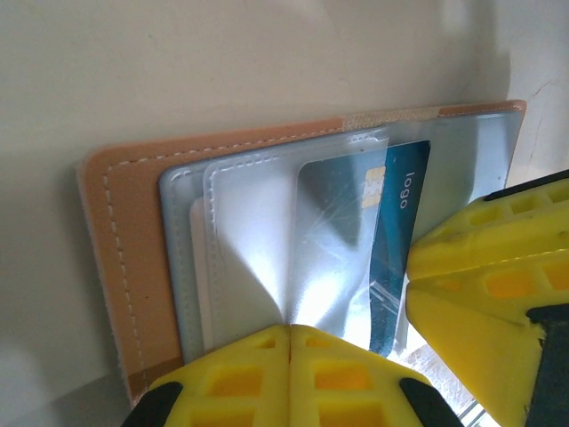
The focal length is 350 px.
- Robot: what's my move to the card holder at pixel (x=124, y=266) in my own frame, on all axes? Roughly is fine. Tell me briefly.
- About 3cm to the left, 3cm up and 2cm back.
